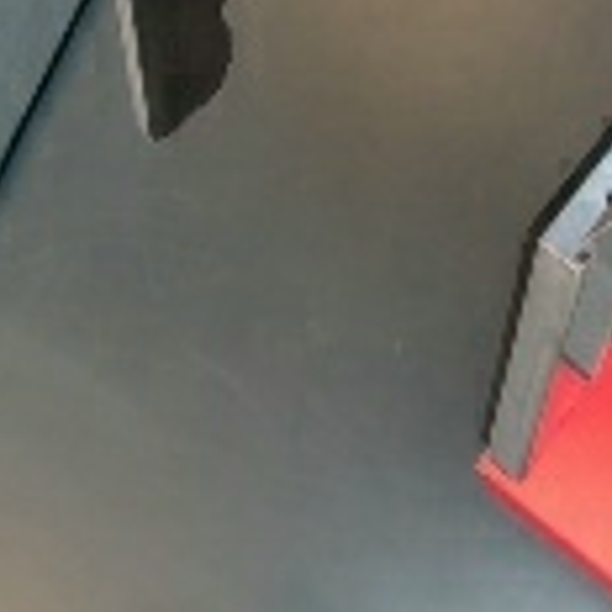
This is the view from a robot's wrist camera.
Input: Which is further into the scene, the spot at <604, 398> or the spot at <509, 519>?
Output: The spot at <509, 519>.
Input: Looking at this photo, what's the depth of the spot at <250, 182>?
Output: About 316 millimetres.
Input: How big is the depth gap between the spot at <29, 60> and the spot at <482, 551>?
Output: About 71 millimetres.
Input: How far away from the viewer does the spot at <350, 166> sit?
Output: About 306 millimetres.
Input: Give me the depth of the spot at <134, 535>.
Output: About 303 millimetres.
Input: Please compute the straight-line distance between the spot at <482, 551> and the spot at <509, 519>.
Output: About 12 millimetres.
